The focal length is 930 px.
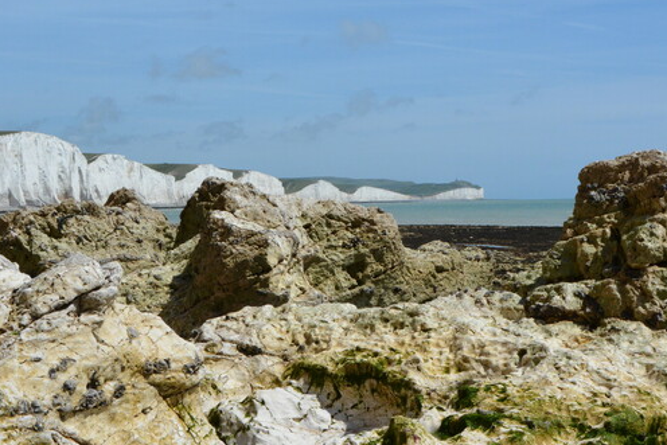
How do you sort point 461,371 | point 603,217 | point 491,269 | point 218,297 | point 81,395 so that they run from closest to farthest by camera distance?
point 81,395 → point 461,371 → point 603,217 → point 218,297 → point 491,269

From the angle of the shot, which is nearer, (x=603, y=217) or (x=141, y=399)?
(x=141, y=399)

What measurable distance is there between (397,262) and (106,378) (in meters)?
7.28

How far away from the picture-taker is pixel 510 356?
24.7 ft

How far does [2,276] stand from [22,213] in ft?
34.2

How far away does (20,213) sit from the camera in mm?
17362

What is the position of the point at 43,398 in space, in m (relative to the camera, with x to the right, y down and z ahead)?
(-1.95, 1.19, 6.24)

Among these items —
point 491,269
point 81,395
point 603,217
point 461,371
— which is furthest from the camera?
point 491,269

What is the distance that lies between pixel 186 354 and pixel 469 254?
11.7 m

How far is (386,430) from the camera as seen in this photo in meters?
6.44

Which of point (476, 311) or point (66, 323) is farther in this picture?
point (476, 311)

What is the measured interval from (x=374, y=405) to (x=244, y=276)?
4074 millimetres

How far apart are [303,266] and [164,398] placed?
5.77 meters

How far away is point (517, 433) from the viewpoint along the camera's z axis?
6142 millimetres

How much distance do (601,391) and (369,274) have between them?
6.68 meters

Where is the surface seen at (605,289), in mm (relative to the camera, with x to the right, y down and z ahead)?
(2364, 585, 8141)

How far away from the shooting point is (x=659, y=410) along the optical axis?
6.56 meters

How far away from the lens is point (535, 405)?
648 centimetres

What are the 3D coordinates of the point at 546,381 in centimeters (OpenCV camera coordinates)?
(156, 116, 687)

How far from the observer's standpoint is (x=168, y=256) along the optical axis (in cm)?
1376

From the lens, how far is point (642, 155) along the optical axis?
29.7ft

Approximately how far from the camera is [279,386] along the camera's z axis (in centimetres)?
810

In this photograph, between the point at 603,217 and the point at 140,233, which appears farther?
the point at 140,233
